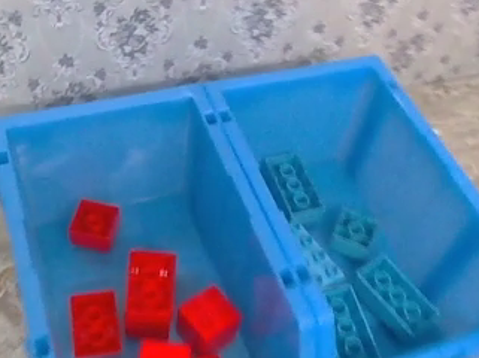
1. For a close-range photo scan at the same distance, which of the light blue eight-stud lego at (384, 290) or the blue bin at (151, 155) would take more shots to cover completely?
the blue bin
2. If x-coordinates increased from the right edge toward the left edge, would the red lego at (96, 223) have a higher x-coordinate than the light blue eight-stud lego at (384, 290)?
yes
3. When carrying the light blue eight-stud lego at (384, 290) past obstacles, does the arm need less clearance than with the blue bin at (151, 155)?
yes
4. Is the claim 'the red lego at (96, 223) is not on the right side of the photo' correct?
yes
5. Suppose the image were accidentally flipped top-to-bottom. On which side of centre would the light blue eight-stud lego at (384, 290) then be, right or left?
right
